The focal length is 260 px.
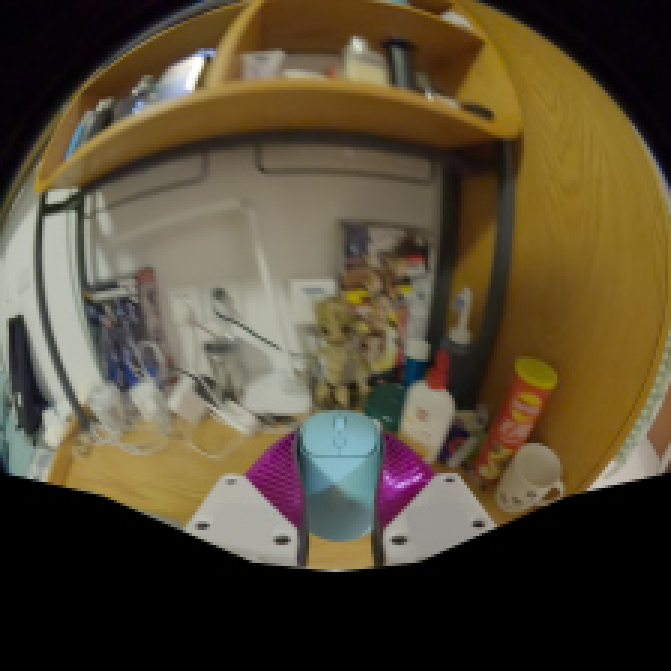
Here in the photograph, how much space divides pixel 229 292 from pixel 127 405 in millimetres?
371

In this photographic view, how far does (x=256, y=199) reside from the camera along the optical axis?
0.46 m

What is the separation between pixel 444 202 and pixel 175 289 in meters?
0.62

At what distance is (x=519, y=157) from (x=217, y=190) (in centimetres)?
57.5

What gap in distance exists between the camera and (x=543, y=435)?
30.0 cm

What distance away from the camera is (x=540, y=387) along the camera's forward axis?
24.8 centimetres

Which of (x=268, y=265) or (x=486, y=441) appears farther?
(x=268, y=265)

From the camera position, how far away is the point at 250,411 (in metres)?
0.46

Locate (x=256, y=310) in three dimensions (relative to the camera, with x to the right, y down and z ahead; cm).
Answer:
(-17.3, -5.3, 55.0)

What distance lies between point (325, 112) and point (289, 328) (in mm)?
438

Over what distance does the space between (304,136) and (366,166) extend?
193 millimetres

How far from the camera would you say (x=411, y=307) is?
20.94 inches

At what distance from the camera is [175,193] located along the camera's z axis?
0.41 m

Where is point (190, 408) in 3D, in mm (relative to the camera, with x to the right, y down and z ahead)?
(-290, 148, 449)

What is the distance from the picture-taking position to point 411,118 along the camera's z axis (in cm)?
24.6

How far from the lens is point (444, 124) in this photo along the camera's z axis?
246mm

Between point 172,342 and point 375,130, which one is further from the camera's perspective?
point 172,342

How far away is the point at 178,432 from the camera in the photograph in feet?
1.42

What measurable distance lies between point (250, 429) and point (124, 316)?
36.0cm

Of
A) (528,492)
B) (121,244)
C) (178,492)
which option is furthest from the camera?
(121,244)

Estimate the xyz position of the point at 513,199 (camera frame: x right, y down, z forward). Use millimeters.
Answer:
(299, -228, 318)

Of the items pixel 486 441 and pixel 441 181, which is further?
pixel 441 181

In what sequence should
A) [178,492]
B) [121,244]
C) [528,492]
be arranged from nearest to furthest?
[528,492] → [178,492] → [121,244]
